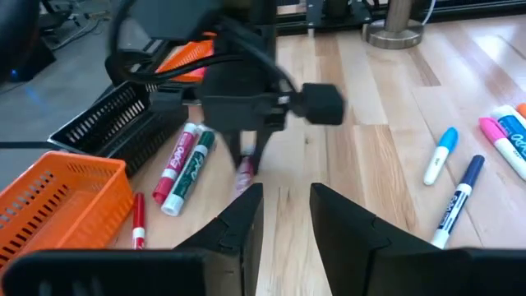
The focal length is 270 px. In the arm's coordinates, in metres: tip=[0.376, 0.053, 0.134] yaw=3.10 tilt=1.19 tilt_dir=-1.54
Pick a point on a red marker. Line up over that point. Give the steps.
Red marker: pixel (140, 233)
Going straight down, the gripper lands: below the image
Gap right in the image ≈ -0.160 m
Gap up in the image ≈ 0.071 m
Image right, in the arm's axes = (cos(yaw), sin(yaw)) = (cos(3.10), sin(3.10)) = (-0.999, 0.042)
Image up, in the arm's axes = (-sin(yaw), cos(yaw)) = (-0.042, -0.999)
Move = gap right × image right + gap up × image up = -0.160 × (-0.999, 0.042) + 0.071 × (-0.042, -0.999) = (0.157, -0.078) m
New position = tip + move = (0.376, 0.053) + (0.157, -0.078) = (0.533, -0.025) m
Distance to move = √(0.157² + (-0.078)²) = 0.175 m
Lined up already (within 0.02 m)? 0.175 ≥ 0.02, so no
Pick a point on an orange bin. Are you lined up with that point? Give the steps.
Orange bin: pixel (66, 202)
Going straight down, the gripper lands: below the image
Gap right in the image ≈ -0.271 m
Gap up in the image ≈ 0.121 m
Image right, in the arm's axes = (cos(yaw), sin(yaw)) = (cos(3.10), sin(3.10)) = (-0.999, 0.042)
Image up, in the arm's axes = (-sin(yaw), cos(yaw)) = (-0.042, -0.999)
Move = gap right × image right + gap up × image up = -0.271 × (-0.999, 0.042) + 0.121 × (-0.042, -0.999) = (0.266, -0.132) m
New position = tip + move = (0.376, 0.053) + (0.266, -0.132) = (0.642, -0.079) m
Distance to move = √(0.266² + (-0.132)²) = 0.297 m
Lined up (within 0.02 m)? 0.297 ≥ 0.02, so no
